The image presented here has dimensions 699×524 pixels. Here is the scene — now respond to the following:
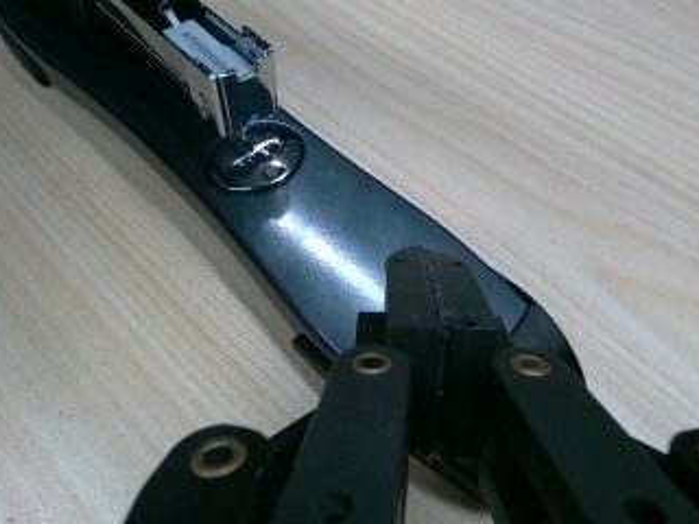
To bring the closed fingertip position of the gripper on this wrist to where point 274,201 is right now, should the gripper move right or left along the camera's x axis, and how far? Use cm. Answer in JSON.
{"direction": "left", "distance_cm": 3.7}

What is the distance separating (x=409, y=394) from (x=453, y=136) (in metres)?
0.12

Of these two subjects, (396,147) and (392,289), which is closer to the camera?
(392,289)

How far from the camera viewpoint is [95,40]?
0.528ft

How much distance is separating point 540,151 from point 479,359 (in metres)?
0.12

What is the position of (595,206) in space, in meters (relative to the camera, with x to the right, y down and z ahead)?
(0.082, -0.019, 0.153)

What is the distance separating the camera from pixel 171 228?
0.14 m

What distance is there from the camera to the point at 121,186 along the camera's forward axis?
149mm

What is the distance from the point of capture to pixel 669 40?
0.679ft

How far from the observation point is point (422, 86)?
0.593 feet

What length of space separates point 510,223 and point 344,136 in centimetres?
6.4

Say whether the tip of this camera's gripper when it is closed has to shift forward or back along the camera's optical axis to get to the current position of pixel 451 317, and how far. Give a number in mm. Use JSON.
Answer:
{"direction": "back", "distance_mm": 35}

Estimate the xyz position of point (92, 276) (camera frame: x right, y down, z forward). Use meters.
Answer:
(-0.069, 0.004, 0.133)

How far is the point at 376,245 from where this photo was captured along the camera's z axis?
125 millimetres

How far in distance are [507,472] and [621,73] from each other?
0.629 feet

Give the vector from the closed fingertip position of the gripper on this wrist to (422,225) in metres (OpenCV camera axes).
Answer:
(0.003, -0.016, 0.012)

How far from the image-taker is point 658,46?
204 millimetres

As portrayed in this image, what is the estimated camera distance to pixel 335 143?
163mm

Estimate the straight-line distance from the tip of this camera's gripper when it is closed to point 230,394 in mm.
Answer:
52

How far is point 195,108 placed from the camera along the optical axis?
0.15m

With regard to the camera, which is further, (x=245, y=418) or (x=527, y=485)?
(x=245, y=418)

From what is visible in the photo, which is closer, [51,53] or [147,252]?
[147,252]

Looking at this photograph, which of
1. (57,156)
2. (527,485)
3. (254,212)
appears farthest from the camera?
(57,156)

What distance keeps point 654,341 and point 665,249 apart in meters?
0.04

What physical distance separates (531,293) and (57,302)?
0.424 ft

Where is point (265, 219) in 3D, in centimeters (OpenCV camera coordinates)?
(-2.2, -1.1, 12.8)

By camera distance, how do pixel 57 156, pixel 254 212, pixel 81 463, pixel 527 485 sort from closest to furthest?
pixel 527 485 < pixel 81 463 < pixel 254 212 < pixel 57 156
